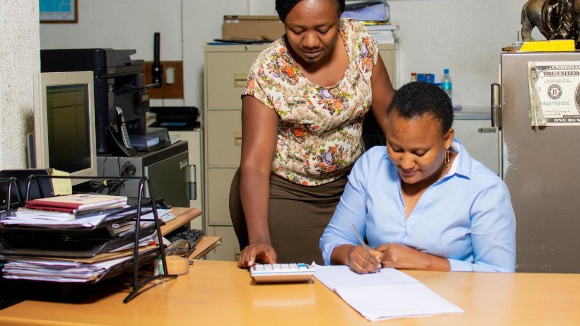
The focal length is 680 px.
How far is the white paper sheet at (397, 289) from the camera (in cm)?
145.2
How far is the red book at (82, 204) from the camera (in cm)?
153.9
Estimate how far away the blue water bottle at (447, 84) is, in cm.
408.6
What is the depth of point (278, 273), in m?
1.54
